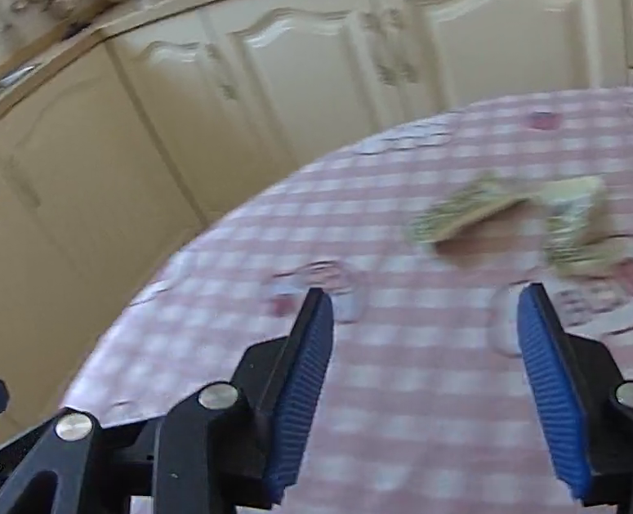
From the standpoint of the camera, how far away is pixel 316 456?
213 mm

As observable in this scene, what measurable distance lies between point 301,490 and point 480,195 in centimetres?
18.5

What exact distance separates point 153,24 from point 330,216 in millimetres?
960

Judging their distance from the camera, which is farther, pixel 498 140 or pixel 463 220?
pixel 498 140

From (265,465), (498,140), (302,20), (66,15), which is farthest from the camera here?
(66,15)

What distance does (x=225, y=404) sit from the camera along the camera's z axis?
8.4 centimetres

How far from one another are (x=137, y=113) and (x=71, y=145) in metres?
0.230

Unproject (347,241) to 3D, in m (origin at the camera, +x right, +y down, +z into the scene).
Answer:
(0.019, -0.009, 0.307)

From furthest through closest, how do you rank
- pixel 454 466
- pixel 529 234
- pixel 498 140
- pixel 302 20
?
1. pixel 302 20
2. pixel 498 140
3. pixel 529 234
4. pixel 454 466

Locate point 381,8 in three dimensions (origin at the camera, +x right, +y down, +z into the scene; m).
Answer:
(0.096, -0.408, 0.756)

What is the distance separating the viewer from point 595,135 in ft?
0.923

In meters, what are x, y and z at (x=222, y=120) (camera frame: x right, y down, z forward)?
(-0.234, -0.318, 1.172)

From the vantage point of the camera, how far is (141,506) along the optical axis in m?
0.223

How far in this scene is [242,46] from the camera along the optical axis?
969mm

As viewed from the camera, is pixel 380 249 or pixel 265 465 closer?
pixel 265 465

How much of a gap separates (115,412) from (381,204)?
21.2 cm

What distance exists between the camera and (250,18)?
0.901 meters

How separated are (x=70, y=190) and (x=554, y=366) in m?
1.292

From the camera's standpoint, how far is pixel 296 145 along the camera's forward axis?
111.0 cm

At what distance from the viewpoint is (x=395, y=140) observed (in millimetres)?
366

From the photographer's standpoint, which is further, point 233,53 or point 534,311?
point 233,53

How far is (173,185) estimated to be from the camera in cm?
145.7

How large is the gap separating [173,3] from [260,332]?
94.0cm
